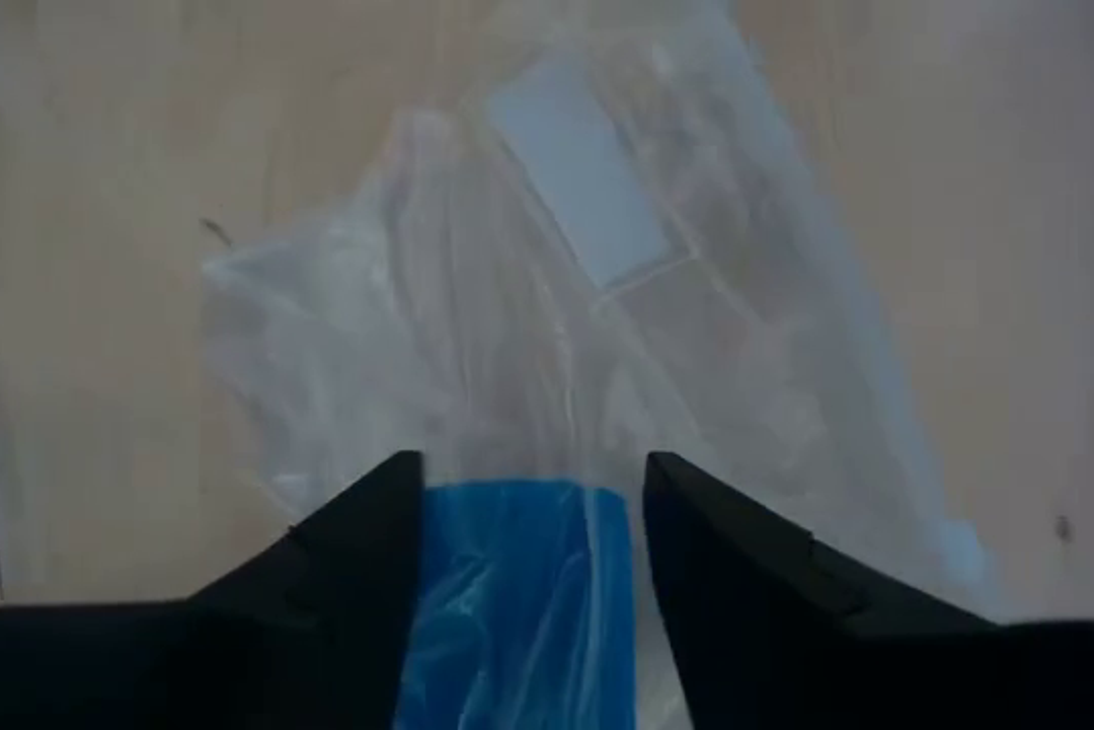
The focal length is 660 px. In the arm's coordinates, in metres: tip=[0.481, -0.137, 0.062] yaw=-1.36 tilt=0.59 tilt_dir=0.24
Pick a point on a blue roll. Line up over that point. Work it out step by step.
Blue roll: at (519, 591)
Spot straight below the gripper: (512, 492)
Error right in the image ~ 0.001 m
Error up in the image ~ -0.022 m
Image right, in the arm's axes = (cos(yaw), sin(yaw)) = (cos(-1.36), sin(-1.36)) = (0.209, -0.978)
Image up, in the arm's axes = (-sin(yaw), cos(yaw)) = (0.978, 0.209)
Move = error right * image right + error up * image up = 0.001 * (0.209, -0.978) + (-0.022) * (0.978, 0.209) = (-0.021, -0.006) m
Goal = tip + move = (0.481, -0.137) + (-0.021, -0.006) = (0.460, -0.143) m
Distance to move = sqrt((-0.021)**2 + (-0.006)**2) = 0.022 m
Lined up to begin with (within 0.02 m)? 0.022 >= 0.02, so no
